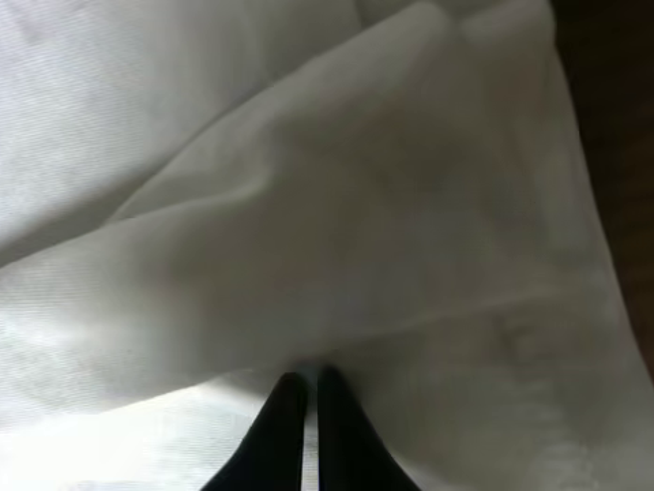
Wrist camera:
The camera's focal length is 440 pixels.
Q1. How far from the camera would you say pixel (314, 156) is? No need to be exact.
A1. 83 mm

Q2. Does pixel (199, 164) lie farther from the camera than pixel (364, 441)? Yes or no?
A2. yes

Q3. depth from camera for pixel (56, 242)
No need to be exact.
A3. 96 mm

Q4. Guess how far pixel (237, 272) is from the lens. No need to be exact.
A4. 89 mm

Q5. Tell me the distance from the viewpoint to pixel (586, 453). No need to be exact.
A5. 91 mm

Q6. So how far is pixel (199, 164) from pixel (237, 272)? No need to be exact.
A6. 23 mm

